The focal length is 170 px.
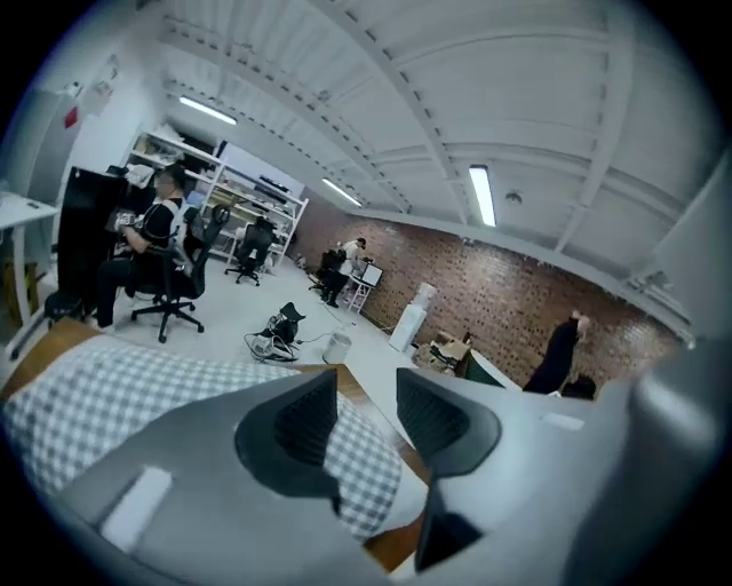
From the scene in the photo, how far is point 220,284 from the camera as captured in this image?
2.03m

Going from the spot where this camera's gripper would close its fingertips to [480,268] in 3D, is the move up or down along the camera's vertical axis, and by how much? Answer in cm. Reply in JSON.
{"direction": "up", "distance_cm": 35.3}

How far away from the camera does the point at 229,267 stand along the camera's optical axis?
104.87 inches

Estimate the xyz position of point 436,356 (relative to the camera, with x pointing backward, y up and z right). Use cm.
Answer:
(-234.2, -102.6, 104.2)

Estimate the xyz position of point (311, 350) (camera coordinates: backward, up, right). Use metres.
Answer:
(-1.783, -0.699, -0.581)

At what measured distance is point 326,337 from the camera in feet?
7.29

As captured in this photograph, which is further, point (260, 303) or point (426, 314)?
point (426, 314)

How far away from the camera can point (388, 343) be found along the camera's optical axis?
2.85 meters

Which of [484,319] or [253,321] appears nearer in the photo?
[253,321]

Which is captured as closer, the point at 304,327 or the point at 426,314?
the point at 304,327

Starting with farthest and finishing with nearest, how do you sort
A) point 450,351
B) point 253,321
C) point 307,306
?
point 307,306 → point 450,351 → point 253,321

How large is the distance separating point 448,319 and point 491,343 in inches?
29.83

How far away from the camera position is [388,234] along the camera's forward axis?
3.88m

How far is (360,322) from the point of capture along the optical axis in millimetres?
3300

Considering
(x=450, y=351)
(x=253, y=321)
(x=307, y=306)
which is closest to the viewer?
(x=253, y=321)

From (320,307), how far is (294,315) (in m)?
1.33

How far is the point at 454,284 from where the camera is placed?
2.75 meters

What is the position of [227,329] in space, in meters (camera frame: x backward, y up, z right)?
(-1.390, -0.409, -1.327)

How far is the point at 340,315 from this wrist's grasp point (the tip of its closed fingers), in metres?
3.11

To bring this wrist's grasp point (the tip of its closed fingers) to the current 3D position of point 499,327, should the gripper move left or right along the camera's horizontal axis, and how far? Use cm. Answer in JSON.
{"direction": "right", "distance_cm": 198.8}

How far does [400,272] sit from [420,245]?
67.3cm

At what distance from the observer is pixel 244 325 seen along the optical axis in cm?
158.8

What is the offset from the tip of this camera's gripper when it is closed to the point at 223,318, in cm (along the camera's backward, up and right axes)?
(-137.8, -27.9, -146.6)

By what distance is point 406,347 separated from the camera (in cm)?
274.9

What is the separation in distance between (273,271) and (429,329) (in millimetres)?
3408

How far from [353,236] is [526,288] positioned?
3917mm

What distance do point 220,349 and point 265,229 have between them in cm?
194.3
